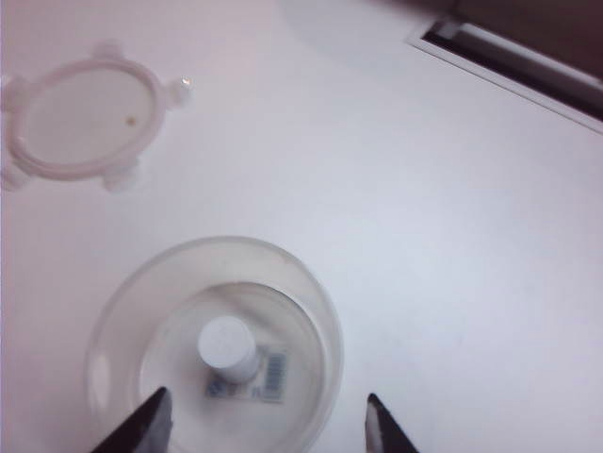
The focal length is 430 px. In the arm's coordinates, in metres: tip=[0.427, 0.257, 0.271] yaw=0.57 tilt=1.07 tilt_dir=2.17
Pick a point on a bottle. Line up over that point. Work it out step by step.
Bottle: at (230, 344)
Going straight down, the gripper lands at: (310, 448)
Offset right in the image ≈ -0.048 m
Offset up in the image ≈ 0.052 m
Image right, in the arm's axes = (cos(yaw), sin(yaw)) = (cos(0.57), sin(0.57)) = (0.842, 0.540)
Image up, in the arm's axes = (-sin(yaw), cos(yaw)) = (-0.540, 0.842)
Move = offset right × image right + offset up × image up = -0.048 × (0.842, 0.540) + 0.052 × (-0.540, 0.842) = (-0.068, 0.018) m
Goal = tip + move = (0.427, 0.257) + (-0.068, 0.018) = (0.359, 0.275) m
Distance to move = √((-0.068)² + 0.018²) = 0.070 m
Lined up to begin with (within 0.02 m)? 0.070 ≥ 0.02, so no
